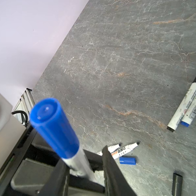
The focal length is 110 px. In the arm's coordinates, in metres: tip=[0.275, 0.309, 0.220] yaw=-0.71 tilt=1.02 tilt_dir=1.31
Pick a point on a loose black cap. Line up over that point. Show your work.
Loose black cap: pixel (177, 184)
Going straight down, the gripper lands at: (94, 155)
Offset right in the image: about 0.058 m
Offset up in the image: about -0.053 m
Image right, in the arm's axes = (cos(yaw), sin(yaw)) = (cos(-0.71), sin(-0.71)) = (0.758, -0.652)
Image up, in the arm's axes = (-sin(yaw), cos(yaw)) = (0.652, 0.758)
Move = offset right * image right + offset up * image up = 0.058 * (0.758, -0.652) + (-0.053) * (0.652, 0.758) = (0.009, -0.078) m
Goal = tip + move = (0.275, 0.309) + (0.009, -0.078) = (0.284, 0.231) m
Distance to move = sqrt(0.009^2 + (-0.078)^2) = 0.079 m
Lined up before moving (within 0.02 m)? 0.079 >= 0.02, so no
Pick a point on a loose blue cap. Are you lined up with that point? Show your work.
Loose blue cap: pixel (127, 160)
Going straight down, the gripper lands at: (94, 155)
Offset right in the image: about -0.023 m (measured parallel to the ground, though from here the point appears right of the landing spot)
Offset up in the image: about -0.022 m
Image right, in the arm's axes = (cos(yaw), sin(yaw)) = (cos(-0.71), sin(-0.71)) = (0.758, -0.652)
Image up, in the arm's axes = (-sin(yaw), cos(yaw)) = (0.652, 0.758)
Move = offset right * image right + offset up * image up = -0.023 * (0.758, -0.652) + (-0.022) * (0.652, 0.758) = (-0.032, -0.002) m
Goal = tip + move = (0.275, 0.309) + (-0.032, -0.002) = (0.243, 0.307) m
Distance to move = sqrt((-0.032)^2 + (-0.002)^2) = 0.032 m
Lined up (within 0.02 m)? 0.032 >= 0.02, so no
